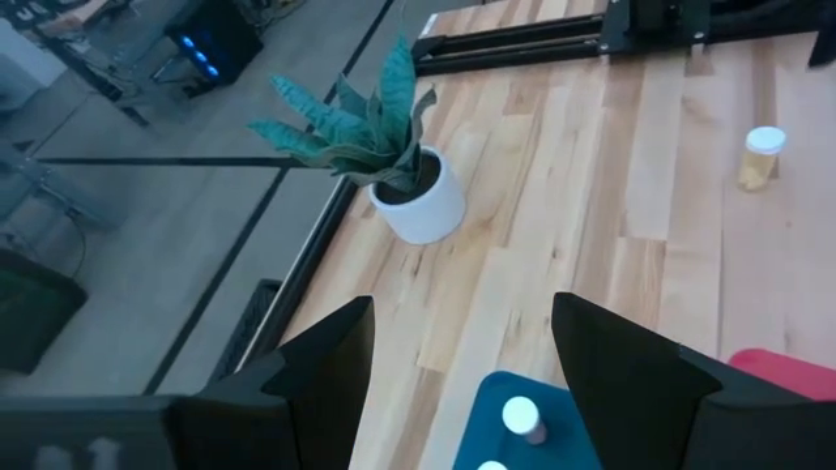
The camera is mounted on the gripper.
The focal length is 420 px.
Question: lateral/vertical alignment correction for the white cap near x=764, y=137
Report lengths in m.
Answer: right by 0.288 metres, then up by 0.014 metres

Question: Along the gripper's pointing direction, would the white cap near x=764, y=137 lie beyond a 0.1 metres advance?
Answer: yes

